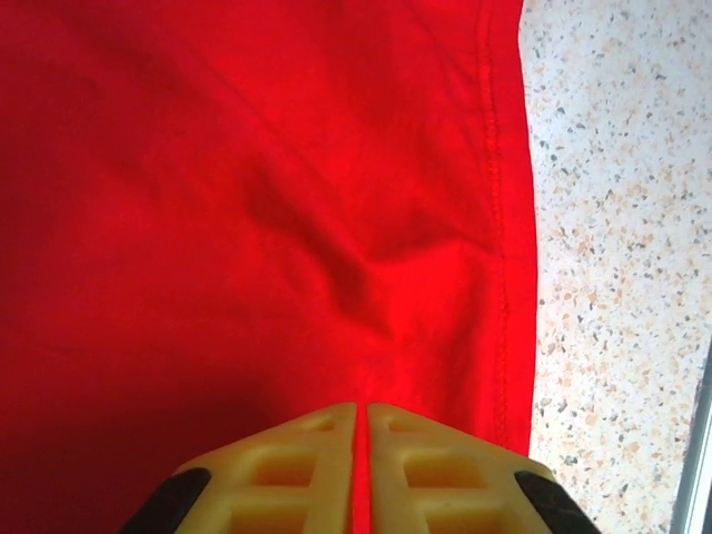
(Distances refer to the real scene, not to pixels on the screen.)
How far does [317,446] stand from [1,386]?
0.262ft

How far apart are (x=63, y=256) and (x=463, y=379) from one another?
0.375 feet

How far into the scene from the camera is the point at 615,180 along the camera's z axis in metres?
0.167

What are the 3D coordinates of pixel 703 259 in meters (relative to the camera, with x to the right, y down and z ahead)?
(0.142, -0.003, 0.174)

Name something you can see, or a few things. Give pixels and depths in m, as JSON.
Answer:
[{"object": "stitched hem", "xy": [497, 216], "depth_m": 0.145}]

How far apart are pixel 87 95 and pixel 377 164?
0.082 metres

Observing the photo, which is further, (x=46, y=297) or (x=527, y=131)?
(x=527, y=131)

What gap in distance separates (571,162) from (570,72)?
3.8cm

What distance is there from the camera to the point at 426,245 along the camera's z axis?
0.442ft

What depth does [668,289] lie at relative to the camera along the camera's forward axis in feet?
0.544

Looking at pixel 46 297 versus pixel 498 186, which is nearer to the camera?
pixel 46 297

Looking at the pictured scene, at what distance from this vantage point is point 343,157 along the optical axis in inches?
5.23

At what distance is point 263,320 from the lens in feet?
0.386

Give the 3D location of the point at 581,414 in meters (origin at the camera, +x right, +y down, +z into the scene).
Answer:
(0.076, 0.050, 0.145)

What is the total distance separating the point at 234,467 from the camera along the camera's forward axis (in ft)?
0.212

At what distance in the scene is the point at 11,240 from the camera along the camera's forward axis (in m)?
0.104

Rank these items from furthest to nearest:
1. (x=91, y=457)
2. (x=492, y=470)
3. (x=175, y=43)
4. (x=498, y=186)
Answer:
(x=498, y=186), (x=175, y=43), (x=91, y=457), (x=492, y=470)

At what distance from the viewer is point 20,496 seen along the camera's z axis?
97 millimetres
